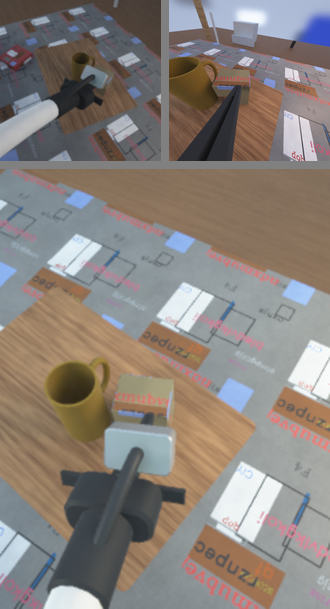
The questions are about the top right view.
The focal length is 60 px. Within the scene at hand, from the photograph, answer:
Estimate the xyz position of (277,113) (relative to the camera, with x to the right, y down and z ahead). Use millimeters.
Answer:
(77, 90, 173)

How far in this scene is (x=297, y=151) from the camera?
126 millimetres

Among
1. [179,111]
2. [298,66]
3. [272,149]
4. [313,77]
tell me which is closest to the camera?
[272,149]

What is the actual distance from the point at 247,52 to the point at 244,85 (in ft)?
1.22

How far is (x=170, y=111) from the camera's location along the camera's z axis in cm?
15.8

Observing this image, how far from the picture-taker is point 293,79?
0.902ft

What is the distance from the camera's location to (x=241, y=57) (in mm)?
383

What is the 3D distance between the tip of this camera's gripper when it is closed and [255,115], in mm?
97

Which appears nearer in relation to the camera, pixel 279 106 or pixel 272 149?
pixel 272 149

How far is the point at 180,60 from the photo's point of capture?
12.6 cm

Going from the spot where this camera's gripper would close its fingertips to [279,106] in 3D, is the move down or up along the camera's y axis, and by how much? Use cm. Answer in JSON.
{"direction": "down", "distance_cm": 6.3}

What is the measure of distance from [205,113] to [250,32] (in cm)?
268.9

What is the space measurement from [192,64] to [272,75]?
10.81 inches

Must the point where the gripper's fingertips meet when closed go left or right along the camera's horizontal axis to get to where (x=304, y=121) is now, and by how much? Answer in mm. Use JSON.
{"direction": "right", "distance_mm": 163}

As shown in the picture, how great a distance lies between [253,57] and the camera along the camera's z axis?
0.40 m

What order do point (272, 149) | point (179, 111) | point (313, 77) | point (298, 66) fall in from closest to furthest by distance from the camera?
1. point (272, 149)
2. point (179, 111)
3. point (313, 77)
4. point (298, 66)

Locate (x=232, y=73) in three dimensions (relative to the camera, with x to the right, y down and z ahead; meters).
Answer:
(-0.039, -0.017, 0.148)

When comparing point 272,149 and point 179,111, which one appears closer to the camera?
point 272,149

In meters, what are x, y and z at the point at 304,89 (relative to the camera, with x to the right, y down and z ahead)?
(0.212, 0.034, 0.242)

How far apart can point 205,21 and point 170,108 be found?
2803 millimetres

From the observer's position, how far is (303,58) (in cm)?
188.8

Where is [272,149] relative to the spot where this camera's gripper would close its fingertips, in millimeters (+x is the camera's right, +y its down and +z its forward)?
(68, 125, 5)

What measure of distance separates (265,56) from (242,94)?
14.17 inches

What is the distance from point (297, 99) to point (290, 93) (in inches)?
1.03

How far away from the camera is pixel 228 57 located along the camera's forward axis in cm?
37.2

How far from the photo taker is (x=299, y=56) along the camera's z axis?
1968mm
